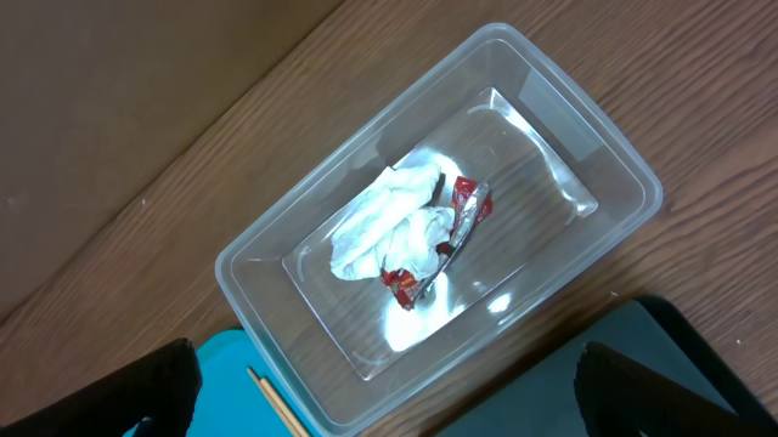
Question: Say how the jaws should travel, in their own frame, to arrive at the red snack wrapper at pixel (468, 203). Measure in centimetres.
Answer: 8 centimetres to the right / 7 centimetres down / 27 centimetres forward

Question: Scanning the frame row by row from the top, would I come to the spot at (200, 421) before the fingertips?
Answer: nope

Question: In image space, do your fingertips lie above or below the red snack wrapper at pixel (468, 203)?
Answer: below

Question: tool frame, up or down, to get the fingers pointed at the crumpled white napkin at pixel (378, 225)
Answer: down

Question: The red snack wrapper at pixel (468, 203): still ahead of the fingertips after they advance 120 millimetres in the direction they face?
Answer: yep

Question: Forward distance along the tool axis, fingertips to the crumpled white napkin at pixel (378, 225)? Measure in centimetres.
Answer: 27 centimetres

